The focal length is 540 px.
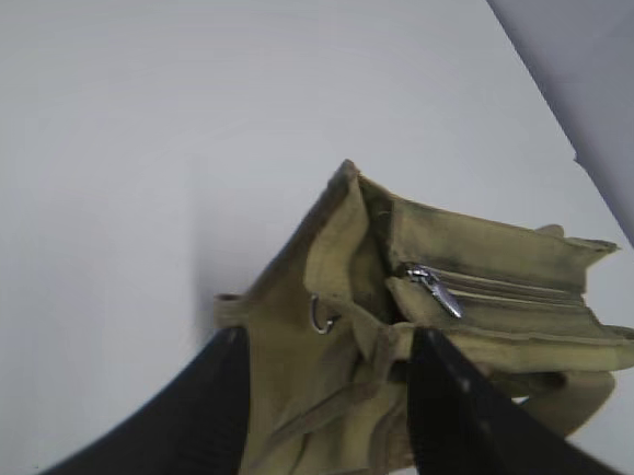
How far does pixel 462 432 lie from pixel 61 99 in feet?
1.667

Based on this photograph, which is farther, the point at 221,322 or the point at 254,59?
the point at 254,59

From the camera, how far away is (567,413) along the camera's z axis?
1.152 ft

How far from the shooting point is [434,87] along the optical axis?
80.5 cm

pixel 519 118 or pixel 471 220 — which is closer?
pixel 471 220

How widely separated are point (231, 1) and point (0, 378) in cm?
55.0

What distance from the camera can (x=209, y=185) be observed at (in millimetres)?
508

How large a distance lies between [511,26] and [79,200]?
2.716 feet

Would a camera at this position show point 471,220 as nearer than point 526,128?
Yes

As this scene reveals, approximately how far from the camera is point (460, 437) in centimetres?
8.5

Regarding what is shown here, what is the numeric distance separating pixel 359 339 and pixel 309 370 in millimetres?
93

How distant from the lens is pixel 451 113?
2.564 feet

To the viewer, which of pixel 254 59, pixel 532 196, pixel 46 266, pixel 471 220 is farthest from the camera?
pixel 532 196

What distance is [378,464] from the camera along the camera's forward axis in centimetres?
31.9

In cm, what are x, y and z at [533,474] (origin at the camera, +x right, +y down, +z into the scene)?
(2.7, 2.9, 6.7)

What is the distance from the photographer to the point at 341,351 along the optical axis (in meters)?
0.282

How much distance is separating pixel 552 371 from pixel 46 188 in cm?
39.0

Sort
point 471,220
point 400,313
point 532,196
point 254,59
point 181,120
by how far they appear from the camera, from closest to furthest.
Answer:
point 400,313, point 471,220, point 181,120, point 254,59, point 532,196

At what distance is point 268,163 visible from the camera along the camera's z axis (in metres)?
0.560

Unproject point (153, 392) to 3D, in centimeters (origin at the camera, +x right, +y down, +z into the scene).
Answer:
(-11.3, 10.7, 37.8)

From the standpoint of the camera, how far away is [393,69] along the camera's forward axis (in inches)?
30.89

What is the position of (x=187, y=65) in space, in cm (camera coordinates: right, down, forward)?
(-14.4, -19.2, 59.8)

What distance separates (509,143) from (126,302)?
2.006 ft
